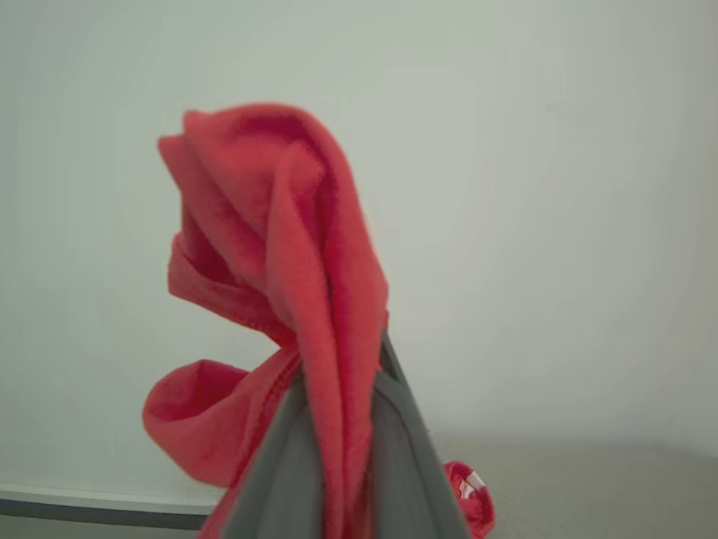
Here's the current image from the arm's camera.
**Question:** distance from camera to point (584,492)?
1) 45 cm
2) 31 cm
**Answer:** 1

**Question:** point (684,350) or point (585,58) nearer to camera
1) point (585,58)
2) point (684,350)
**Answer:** 1

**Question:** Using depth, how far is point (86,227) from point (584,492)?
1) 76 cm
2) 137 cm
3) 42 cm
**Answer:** 1

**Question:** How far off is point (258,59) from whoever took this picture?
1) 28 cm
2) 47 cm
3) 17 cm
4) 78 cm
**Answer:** 2

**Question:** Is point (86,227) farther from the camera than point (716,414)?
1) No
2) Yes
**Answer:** 1

